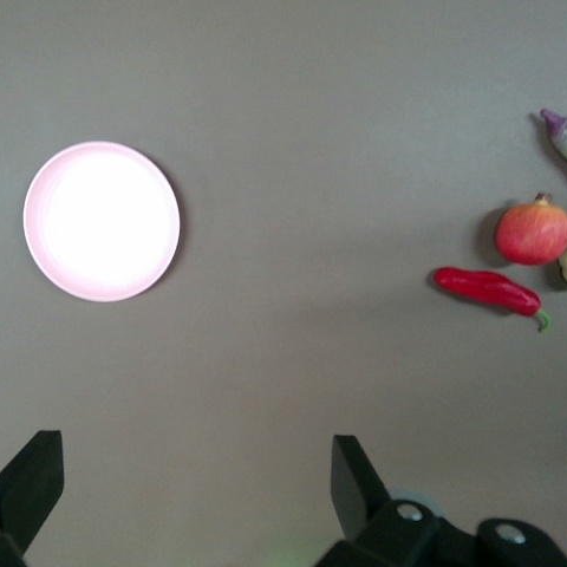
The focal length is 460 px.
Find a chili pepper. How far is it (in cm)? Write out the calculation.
Pixel: (491, 288)
Edge pixels: (490, 304), (502, 276)
Span in the image = √((502 - 490)² + (304 - 276)²) = 30 px
Physical span ≈ 3.9 cm
Depth = focal length × physical span / span in the image = 460 × 3.9 / 30 = 59.8 cm
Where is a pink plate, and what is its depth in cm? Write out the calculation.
Pixel: (100, 207)
Edge pixels: (101, 142), (101, 300)
Span in the image = 300 - 142 = 158 px
Physical span ≈ 19.9 cm
Depth = focal length × physical span / span in the image = 460 × 19.9 / 158 = 57.9 cm
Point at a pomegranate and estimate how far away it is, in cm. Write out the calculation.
Pixel: (534, 230)
Edge pixels: (510, 209), (558, 256)
Span in the image = √((558 - 510)² + (256 - 209)²) = 67 px
Physical span ≈ 7.7 cm
Depth = focal length × physical span / span in the image = 460 × 7.7 / 67 = 52.9 cm
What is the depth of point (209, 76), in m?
0.57
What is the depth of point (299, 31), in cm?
55.9
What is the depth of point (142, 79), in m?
0.57
